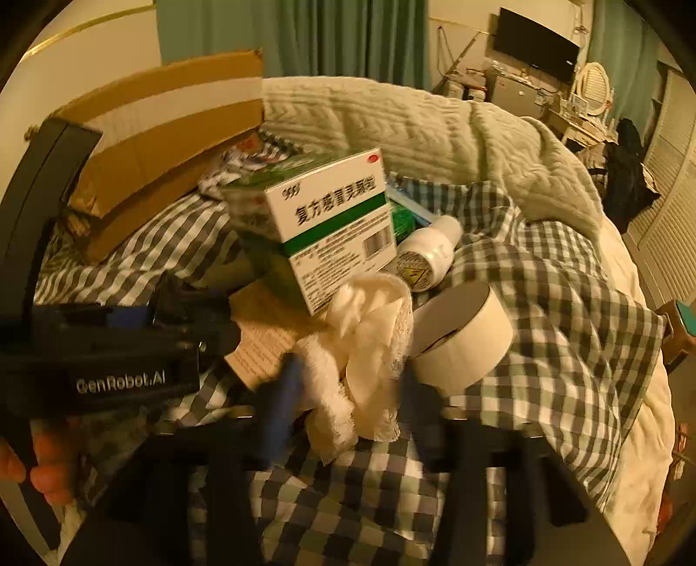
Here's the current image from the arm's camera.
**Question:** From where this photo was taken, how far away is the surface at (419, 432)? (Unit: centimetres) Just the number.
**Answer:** 7.6

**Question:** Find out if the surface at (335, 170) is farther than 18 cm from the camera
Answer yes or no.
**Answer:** No

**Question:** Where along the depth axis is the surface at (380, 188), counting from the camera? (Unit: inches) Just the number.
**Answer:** 5.8

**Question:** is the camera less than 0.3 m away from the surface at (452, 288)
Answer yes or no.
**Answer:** Yes

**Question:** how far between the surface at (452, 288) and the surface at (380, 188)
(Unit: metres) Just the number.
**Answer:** 0.082

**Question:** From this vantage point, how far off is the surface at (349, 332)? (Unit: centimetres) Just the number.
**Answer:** 12.8

